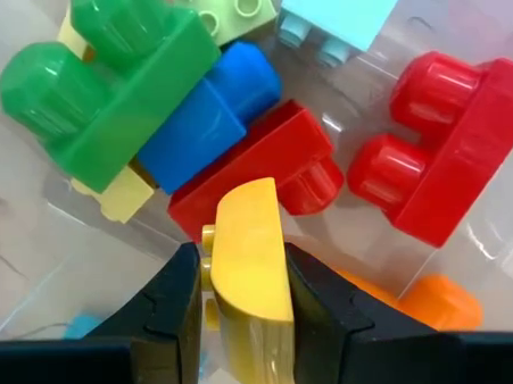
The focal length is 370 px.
Q1. Not the length, the width: how wide is the blue block seen at x=238, y=90?
A1. 23 millimetres.

Q2. The blue block seen at x=238, y=90 length?
A2. 58 millimetres.

